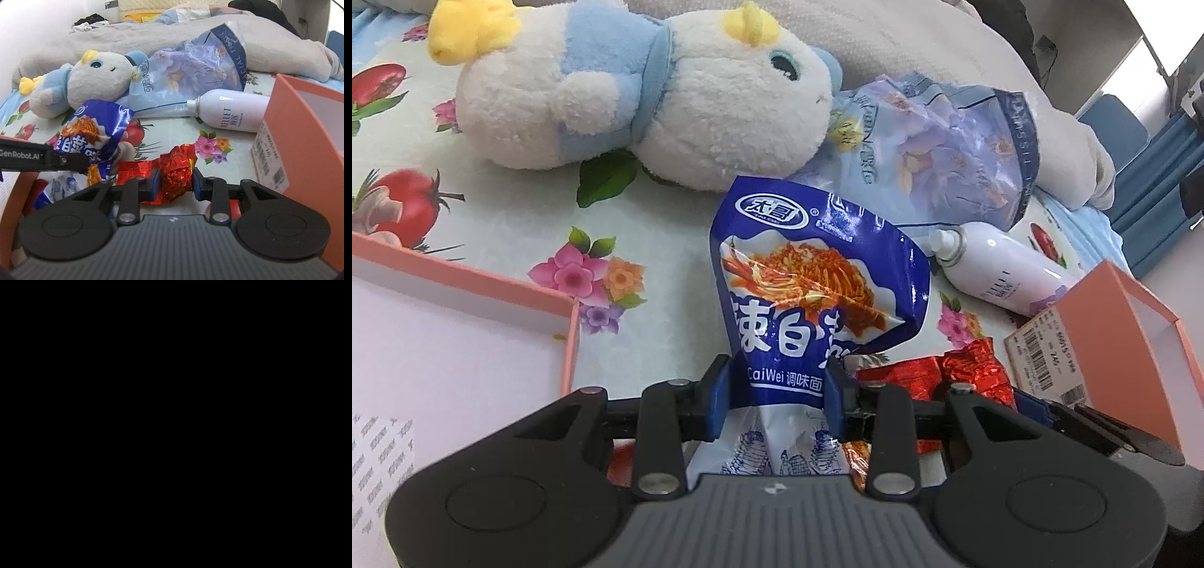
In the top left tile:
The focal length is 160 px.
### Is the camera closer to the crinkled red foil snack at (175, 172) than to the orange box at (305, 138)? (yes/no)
no

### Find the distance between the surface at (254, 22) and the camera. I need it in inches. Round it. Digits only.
19

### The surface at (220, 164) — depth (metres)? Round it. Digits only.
0.19

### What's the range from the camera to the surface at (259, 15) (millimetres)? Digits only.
673

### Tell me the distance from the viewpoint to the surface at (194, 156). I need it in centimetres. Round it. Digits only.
14

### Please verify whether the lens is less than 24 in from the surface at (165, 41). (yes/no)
yes

